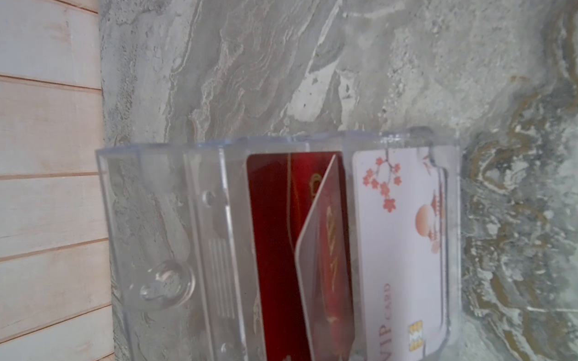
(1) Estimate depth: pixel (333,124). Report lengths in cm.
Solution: about 16.8 cm
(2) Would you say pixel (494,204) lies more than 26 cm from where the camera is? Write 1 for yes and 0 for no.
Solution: 0
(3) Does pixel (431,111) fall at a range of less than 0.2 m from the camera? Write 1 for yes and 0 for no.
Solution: 1
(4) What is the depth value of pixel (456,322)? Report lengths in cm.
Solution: about 13.6 cm
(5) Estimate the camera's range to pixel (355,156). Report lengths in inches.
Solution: about 4.1 in
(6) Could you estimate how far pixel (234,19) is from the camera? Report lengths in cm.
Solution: about 20.2 cm
